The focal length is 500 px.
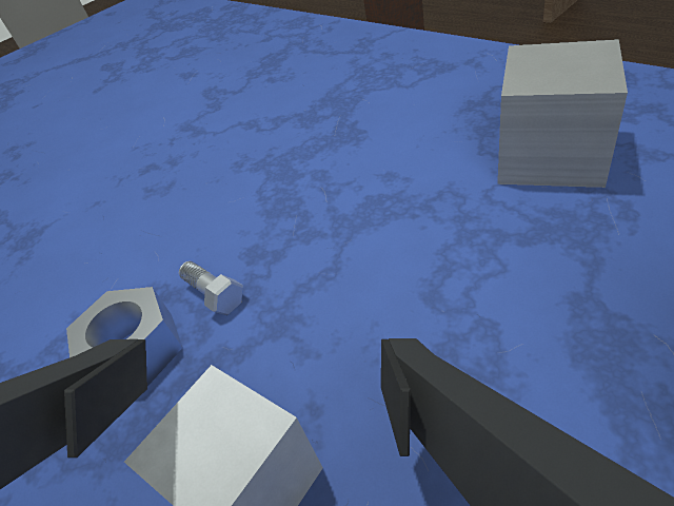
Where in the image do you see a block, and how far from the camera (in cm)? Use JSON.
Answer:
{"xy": [560, 113], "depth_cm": 21.8}

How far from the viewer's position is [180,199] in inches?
11.79

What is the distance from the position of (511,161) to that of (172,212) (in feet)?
0.621

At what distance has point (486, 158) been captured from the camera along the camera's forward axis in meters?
0.271

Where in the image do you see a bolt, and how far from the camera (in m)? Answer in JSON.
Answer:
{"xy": [214, 288], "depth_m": 0.218}

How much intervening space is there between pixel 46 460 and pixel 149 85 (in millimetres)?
331

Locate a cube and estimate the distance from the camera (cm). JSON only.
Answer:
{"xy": [226, 449], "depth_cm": 14.1}

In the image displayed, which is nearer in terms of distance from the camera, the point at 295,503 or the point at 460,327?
the point at 295,503

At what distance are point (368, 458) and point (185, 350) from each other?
0.094 m

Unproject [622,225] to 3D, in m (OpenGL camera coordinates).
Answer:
(0.126, 0.012, -0.220)

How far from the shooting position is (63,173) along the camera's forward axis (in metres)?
0.350

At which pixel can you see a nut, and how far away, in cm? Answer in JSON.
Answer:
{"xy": [123, 320], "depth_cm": 22.4}

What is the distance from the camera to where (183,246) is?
0.879ft

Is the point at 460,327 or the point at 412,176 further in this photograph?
the point at 412,176

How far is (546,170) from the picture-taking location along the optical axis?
0.789 ft

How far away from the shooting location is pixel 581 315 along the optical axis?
19.2cm

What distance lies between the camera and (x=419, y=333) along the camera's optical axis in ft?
0.656

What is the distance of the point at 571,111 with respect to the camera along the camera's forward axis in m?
0.216

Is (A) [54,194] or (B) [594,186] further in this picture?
(A) [54,194]

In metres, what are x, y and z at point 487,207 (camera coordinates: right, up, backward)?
(0.074, 0.022, -0.244)

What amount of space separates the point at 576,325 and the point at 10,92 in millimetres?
539
